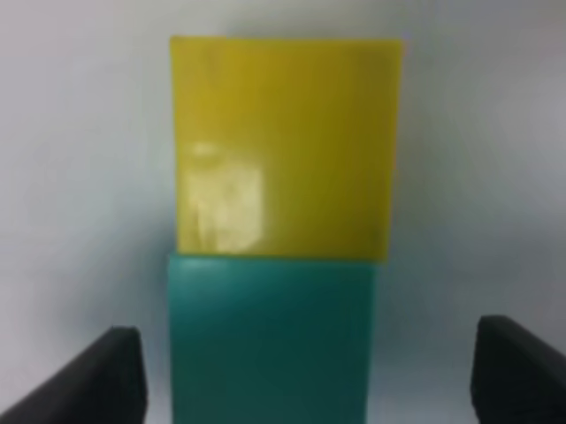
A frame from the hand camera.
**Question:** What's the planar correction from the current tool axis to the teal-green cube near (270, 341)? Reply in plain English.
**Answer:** In the wrist camera view, aligning the jaws with the teal-green cube near (270, 341) takes a move of 6 mm to the left and 9 mm up.

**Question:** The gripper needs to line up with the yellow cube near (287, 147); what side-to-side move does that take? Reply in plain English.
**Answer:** The left-right offset of the yellow cube near (287, 147) with respect to the end effector is 2 mm to the left.

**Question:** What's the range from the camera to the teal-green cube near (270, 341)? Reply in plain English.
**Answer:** The camera sees the teal-green cube near (270, 341) at a depth of 108 mm.

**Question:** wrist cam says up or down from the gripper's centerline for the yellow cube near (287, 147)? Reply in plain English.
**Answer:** To be aimed dead at the yellow cube near (287, 147), I should move in my camera view up.

